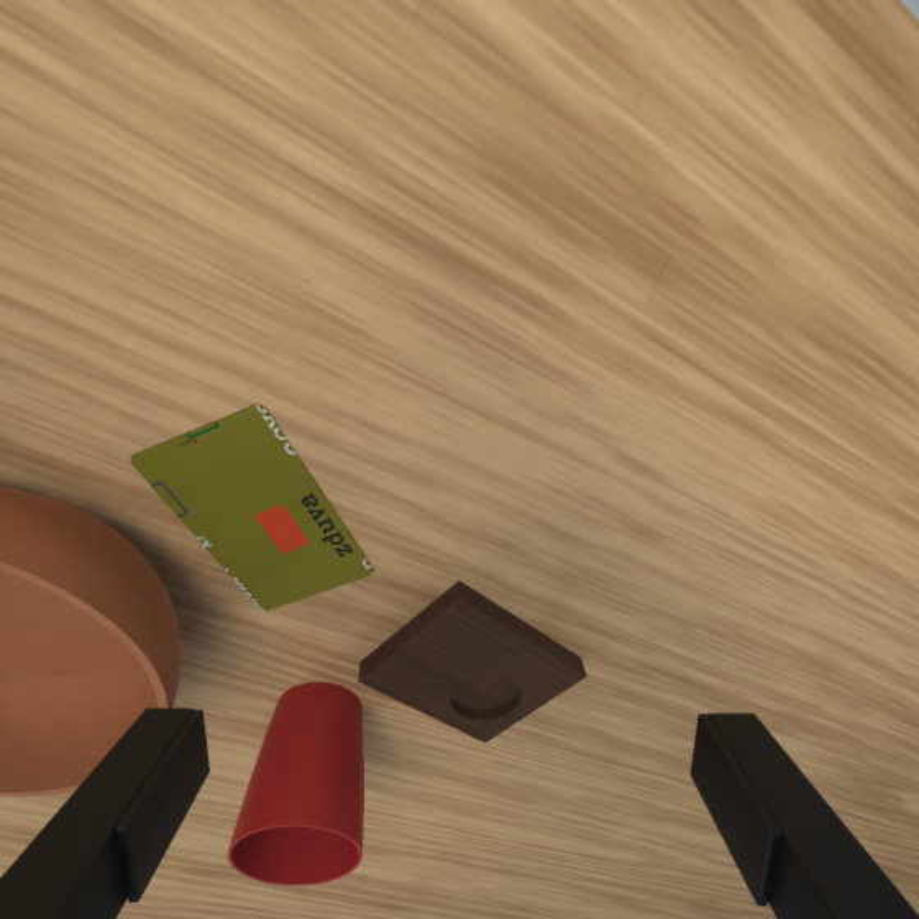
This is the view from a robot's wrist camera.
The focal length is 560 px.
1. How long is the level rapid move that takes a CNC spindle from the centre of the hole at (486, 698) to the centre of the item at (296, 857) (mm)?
approximately 83 mm
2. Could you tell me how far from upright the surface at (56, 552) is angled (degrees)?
approximately 7°
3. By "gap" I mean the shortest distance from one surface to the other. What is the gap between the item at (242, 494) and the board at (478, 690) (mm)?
approximately 31 mm
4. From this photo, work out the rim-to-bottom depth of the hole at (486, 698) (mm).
approximately 6 mm
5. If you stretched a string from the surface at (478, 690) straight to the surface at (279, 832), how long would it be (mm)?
approximately 107 mm
